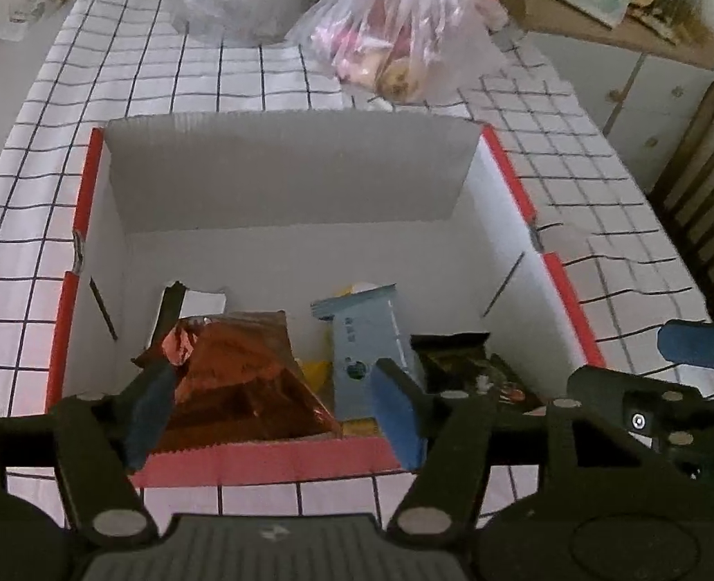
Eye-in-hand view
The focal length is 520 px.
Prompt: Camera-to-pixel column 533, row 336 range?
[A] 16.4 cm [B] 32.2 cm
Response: B

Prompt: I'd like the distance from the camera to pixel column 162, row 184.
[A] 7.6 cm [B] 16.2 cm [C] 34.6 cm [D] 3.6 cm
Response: C

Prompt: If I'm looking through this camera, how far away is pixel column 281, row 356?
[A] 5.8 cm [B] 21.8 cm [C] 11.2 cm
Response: B

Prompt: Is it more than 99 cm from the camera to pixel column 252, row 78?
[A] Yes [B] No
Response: B

